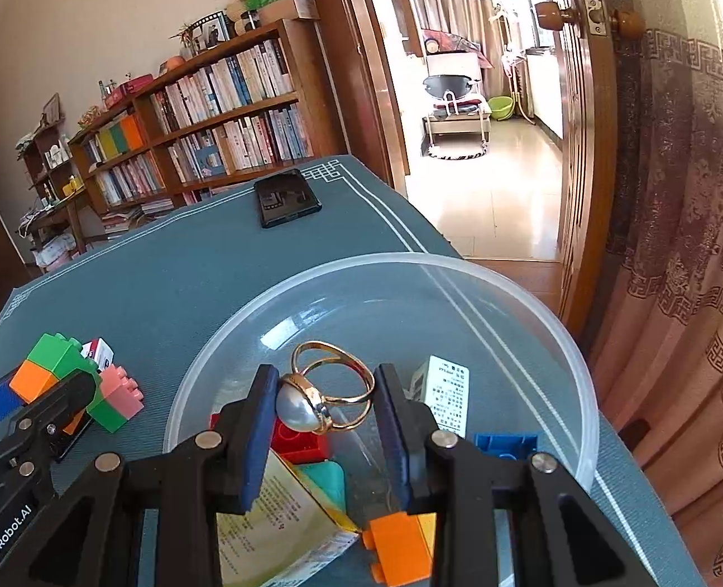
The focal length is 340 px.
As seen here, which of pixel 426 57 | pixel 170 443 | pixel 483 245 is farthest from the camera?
pixel 426 57

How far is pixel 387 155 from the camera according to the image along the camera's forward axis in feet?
4.106

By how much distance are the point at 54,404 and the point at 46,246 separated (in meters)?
3.042

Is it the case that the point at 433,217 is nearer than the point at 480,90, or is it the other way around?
the point at 433,217

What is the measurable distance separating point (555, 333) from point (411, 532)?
0.121m

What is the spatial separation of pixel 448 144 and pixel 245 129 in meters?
2.387

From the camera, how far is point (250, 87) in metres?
1.027

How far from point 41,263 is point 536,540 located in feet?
10.631

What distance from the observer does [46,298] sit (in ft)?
1.293

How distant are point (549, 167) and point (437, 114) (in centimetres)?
109.0

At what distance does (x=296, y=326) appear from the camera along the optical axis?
0.230m

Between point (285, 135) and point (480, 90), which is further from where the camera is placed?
point (480, 90)

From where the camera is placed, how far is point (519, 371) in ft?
0.626

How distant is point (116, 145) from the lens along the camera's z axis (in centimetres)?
136.7

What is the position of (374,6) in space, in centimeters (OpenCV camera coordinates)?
(13.9, -177.9, 159.1)

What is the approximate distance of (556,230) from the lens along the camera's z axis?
1.623 meters

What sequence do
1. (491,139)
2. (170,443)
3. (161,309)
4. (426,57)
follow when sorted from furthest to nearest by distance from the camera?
(426,57), (491,139), (161,309), (170,443)

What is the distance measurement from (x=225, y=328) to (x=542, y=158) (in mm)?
3026

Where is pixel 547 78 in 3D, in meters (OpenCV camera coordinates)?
(2.031, -2.209, 2.690)

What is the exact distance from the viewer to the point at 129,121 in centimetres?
124.5

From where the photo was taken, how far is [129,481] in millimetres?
59

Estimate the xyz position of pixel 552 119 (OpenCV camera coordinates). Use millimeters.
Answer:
(2024, -1749, 2807)

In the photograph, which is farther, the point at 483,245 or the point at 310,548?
the point at 483,245
